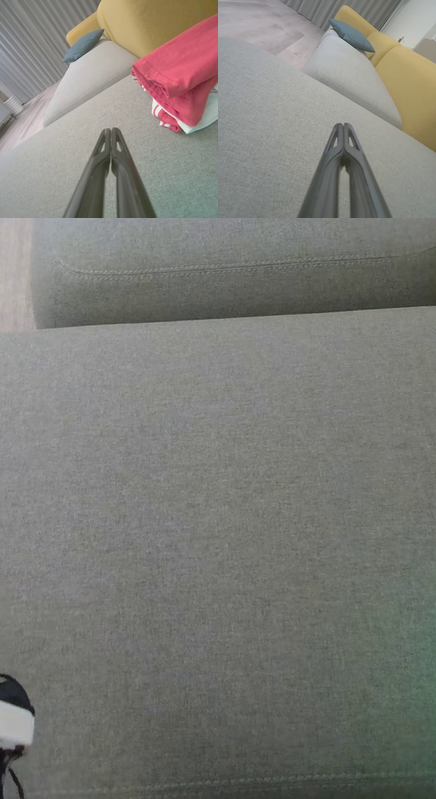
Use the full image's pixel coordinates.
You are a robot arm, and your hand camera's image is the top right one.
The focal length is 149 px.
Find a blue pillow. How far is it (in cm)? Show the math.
Location: (351, 35)
Edges: (329, 19), (375, 52)
Size in the image = √((375 - 329)² + (52 - 19)²) = 57 px
Actual size ≈ 65.9 cm
Depth = focal length × actual size / size in the image = 149 × 65.9 / 57 = 172.3 cm
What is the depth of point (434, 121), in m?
0.711
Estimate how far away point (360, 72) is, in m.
0.851
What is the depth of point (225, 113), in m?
0.200
